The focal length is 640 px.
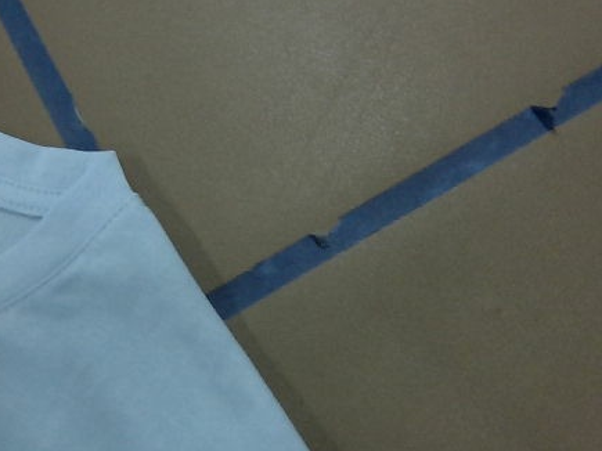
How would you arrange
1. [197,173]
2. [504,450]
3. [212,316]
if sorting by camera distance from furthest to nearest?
[197,173]
[212,316]
[504,450]

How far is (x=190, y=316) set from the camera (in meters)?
0.187

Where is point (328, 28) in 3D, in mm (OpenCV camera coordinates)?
(9, -67, 222)

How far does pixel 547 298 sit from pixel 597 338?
16mm

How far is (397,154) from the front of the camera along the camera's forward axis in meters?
0.201

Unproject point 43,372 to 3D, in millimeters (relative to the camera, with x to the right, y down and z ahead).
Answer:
(-76, 44, 185)

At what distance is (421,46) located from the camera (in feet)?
0.705

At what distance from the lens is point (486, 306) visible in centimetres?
18.1

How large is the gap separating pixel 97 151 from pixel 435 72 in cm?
11.4

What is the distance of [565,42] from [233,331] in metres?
0.139

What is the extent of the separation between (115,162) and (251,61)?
0.189 feet

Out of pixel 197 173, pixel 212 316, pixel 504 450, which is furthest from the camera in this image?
pixel 197 173

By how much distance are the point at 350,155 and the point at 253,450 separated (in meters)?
0.093

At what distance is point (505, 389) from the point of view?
171 mm

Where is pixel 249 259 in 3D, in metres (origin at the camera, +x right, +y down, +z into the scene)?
(-0.016, 0.010, 0.193)

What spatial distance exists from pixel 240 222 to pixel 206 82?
0.177ft

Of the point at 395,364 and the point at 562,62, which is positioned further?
the point at 562,62

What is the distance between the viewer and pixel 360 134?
20.5 cm

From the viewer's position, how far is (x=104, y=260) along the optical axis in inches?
7.68

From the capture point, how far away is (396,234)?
19.1cm

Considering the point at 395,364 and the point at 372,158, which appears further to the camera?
the point at 372,158

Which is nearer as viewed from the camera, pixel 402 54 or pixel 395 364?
pixel 395 364

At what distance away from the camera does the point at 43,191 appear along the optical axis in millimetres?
208
